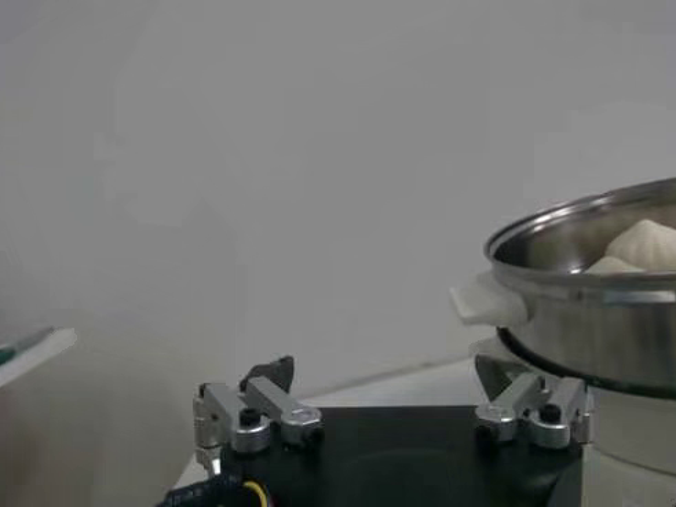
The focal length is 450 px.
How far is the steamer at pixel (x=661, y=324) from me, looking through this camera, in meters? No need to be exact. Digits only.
0.23

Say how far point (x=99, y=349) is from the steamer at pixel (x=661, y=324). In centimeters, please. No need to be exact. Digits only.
74

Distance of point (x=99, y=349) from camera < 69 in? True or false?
true

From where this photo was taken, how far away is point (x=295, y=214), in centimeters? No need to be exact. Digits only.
66

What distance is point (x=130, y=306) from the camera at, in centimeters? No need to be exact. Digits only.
71

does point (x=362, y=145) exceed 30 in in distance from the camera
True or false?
false

